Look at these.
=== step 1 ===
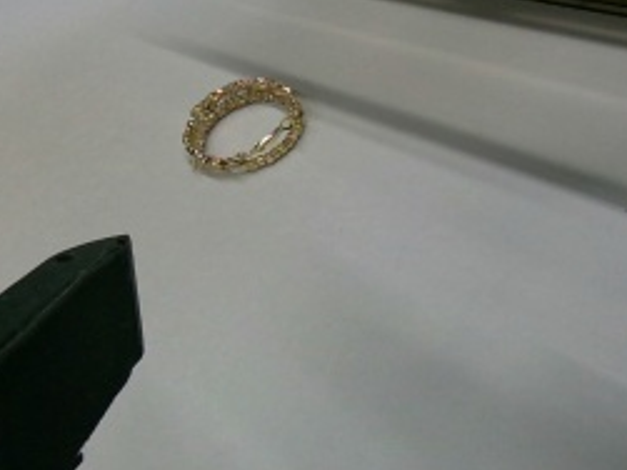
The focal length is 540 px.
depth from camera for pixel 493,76 The depth is 18.9 centimetres.
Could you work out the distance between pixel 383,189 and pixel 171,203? Around 7.4 centimetres.
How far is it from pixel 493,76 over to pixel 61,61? ~21.3 centimetres
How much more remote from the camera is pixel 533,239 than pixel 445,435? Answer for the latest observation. My estimate is 2.4 centimetres.
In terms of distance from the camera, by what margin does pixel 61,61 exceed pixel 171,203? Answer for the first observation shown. Estimated 8.7 centimetres.
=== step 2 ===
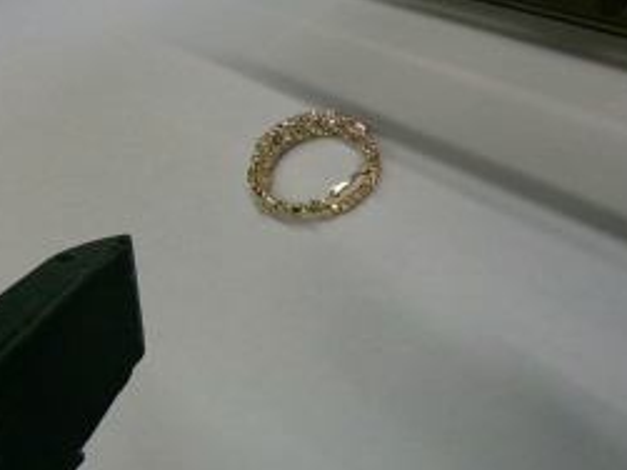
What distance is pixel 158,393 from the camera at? Roughly 15.2 centimetres.
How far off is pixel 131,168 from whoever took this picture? Estimated at 21.3 centimetres.
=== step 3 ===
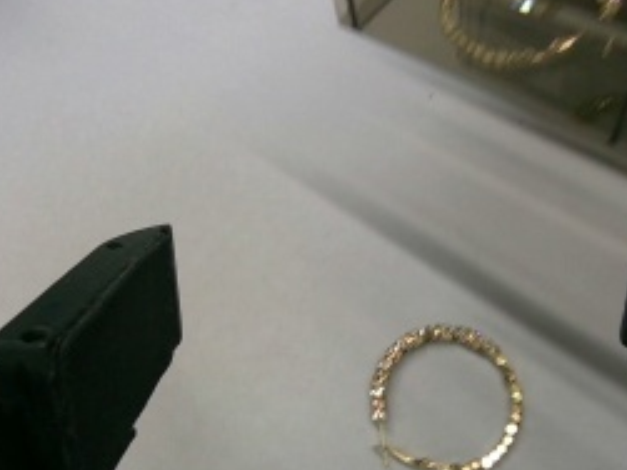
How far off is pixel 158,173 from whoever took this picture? Its depth is about 22.4 centimetres.
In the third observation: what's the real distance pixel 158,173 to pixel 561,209 Looks like 15.5 centimetres.
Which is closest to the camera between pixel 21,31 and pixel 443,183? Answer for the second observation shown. Pixel 443,183, I think.
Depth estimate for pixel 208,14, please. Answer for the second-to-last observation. I'd estimate 27.0 centimetres.
